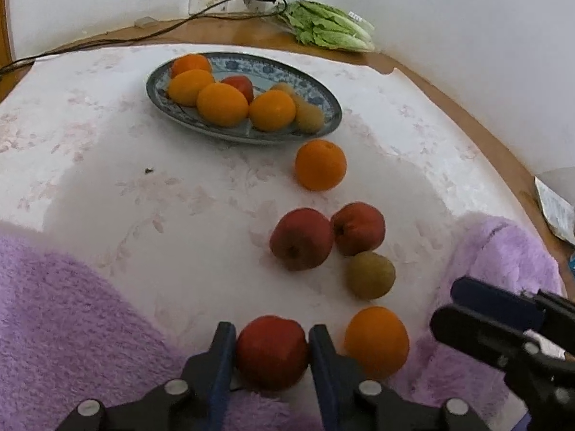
In the image, going from the red apple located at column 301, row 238 to the red fruit located at column 272, row 347, is the direction up or down?
Down
Moving the blue patterned plate located at column 264, row 72 toward the red fruit located at column 272, row 347: up or down, as seen in the picture?
Down
If the robot picked up the blue patterned plate located at column 264, row 72 and carried it to the red apple, would that object end up farther from the camera or closer to it than where it started?
Closer
Is the red apple too wide to be grasped by fingers that can open only to 73 mm?
No
Looking at the red fruit located at column 272, row 347, would the blue patterned plate located at column 264, row 72 have to come closer to the camera or go farther from it to end up there?
Closer
